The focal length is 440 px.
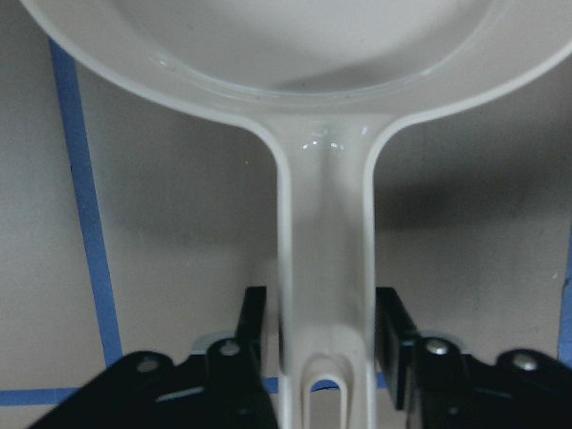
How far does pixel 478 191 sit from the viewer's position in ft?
0.715

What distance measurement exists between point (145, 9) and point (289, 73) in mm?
61

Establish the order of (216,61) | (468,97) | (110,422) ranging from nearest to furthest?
(110,422), (468,97), (216,61)

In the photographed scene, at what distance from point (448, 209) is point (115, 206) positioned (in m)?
0.164

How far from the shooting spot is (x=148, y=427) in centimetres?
9.3

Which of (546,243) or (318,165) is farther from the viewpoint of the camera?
(546,243)

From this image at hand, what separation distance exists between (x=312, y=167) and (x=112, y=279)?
13.1 centimetres

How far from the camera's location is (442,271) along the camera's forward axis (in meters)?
0.222

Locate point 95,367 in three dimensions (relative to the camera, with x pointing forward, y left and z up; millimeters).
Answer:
(229, 99, -80)

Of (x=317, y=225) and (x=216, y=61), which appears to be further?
(x=216, y=61)

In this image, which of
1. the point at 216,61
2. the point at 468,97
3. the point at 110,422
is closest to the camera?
the point at 110,422

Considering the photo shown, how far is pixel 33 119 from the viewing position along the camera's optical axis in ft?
0.691

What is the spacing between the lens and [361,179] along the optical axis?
0.148 meters

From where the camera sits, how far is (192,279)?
8.78 inches

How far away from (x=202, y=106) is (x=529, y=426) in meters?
0.121

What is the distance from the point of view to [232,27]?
0.178 m

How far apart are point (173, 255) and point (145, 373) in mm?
126

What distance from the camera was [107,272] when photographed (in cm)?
22.3

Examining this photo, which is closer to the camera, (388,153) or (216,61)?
(216,61)

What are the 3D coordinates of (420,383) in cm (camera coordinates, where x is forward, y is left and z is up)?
(9.4, -2.9, -3.6)

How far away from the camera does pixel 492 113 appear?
0.212 metres

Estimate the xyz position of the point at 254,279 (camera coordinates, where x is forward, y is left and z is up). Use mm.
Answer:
(224, 16, -33)
